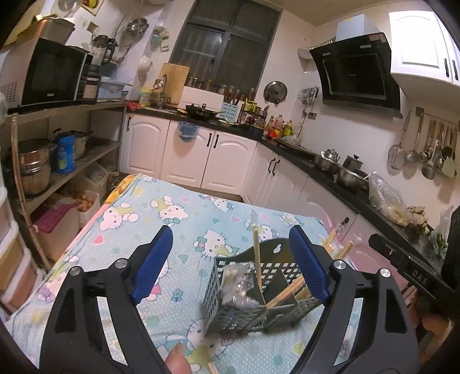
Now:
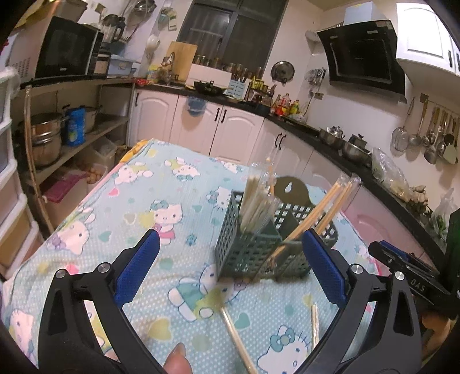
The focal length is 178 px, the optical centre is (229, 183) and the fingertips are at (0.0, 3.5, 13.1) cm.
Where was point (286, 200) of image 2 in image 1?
[275, 260]
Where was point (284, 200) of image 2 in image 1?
[272, 261]
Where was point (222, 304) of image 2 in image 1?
[209, 359]
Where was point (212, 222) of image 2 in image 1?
[199, 274]
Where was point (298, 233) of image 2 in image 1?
[287, 294]
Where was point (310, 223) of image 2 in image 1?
[300, 284]
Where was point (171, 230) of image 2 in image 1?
[157, 284]
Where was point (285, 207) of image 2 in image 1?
[274, 266]
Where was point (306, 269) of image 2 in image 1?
[298, 319]
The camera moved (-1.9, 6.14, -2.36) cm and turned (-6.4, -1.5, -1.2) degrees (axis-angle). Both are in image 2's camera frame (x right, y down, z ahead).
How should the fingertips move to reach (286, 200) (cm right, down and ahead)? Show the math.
Same point in image 1: (275, 260)
Lens distortion: too large to triangulate
Estimated depth ≈ 27.7 cm
Right of the camera ≈ 9.2 cm
Down from the camera ≈ 2.7 cm
Offset = (right, down, depth) - fingertips = (9.2, 2.7, 27.7) - (0.0, 3.5, 13.1) = (9.2, -0.8, 14.6) cm
Between the fingers? no
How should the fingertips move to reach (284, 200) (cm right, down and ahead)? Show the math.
Same point in image 1: (272, 261)
Lens distortion: too large to triangulate
Estimated depth ≈ 27.5 cm
Right of the camera ≈ 8.8 cm
Down from the camera ≈ 2.7 cm
Offset = (right, down, depth) - fingertips = (8.8, 2.7, 27.5) - (0.0, 3.5, 13.1) = (8.8, -0.8, 14.4) cm
Between the fingers? no
